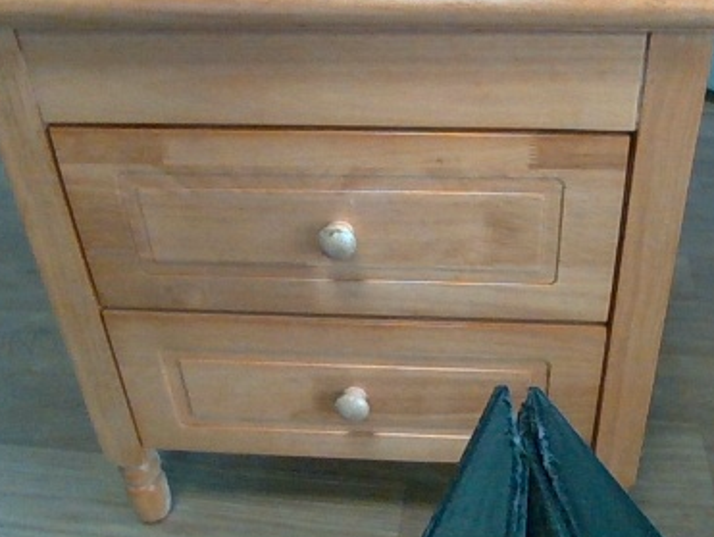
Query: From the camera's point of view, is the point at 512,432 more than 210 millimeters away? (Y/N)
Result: N
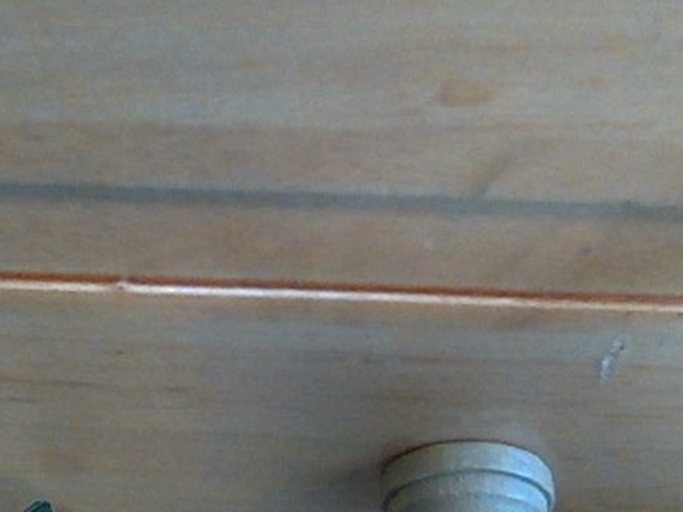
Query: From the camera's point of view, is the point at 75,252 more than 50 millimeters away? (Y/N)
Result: Y
